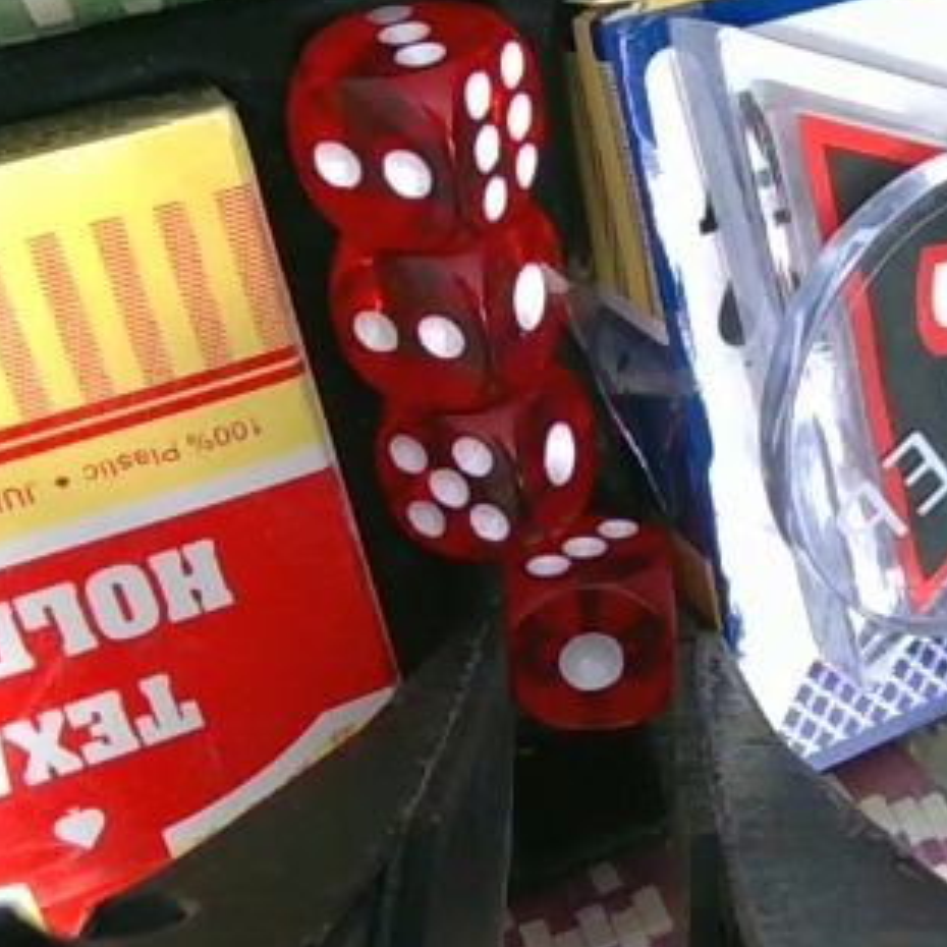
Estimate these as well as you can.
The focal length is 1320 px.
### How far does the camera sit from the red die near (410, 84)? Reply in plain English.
Along the camera's viewing axis, the red die near (410, 84) is 11.1 cm out.

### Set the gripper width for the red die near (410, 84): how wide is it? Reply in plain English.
From the image, the width of the red die near (410, 84) is estimated at 2.2 cm.

